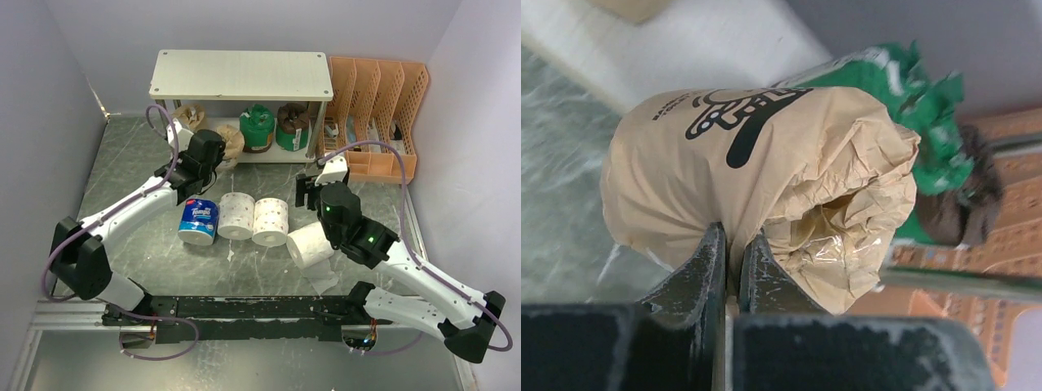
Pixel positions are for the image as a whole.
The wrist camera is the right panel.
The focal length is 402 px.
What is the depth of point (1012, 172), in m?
0.48
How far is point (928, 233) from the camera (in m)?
0.36
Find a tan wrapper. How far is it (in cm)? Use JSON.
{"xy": [758, 170], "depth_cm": 13.0}
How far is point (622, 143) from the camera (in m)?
0.18
